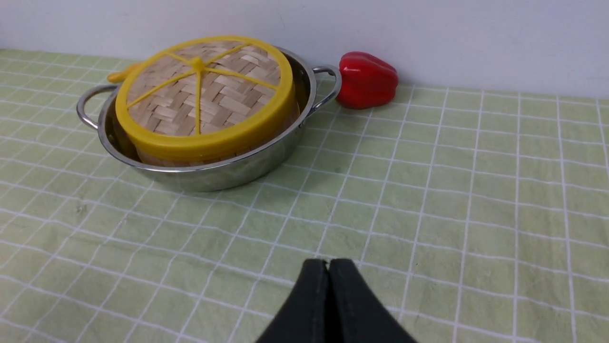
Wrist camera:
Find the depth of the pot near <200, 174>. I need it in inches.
The depth is 19.2 in.
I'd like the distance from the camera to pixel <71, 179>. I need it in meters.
0.590 m or so.
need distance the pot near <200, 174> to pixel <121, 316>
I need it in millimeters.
My estimate is 166 mm.
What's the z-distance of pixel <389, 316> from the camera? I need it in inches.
Roughly 3.3 in from the viewpoint.
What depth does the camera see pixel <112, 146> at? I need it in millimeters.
Its depth is about 512 mm.
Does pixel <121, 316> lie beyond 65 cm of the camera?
no
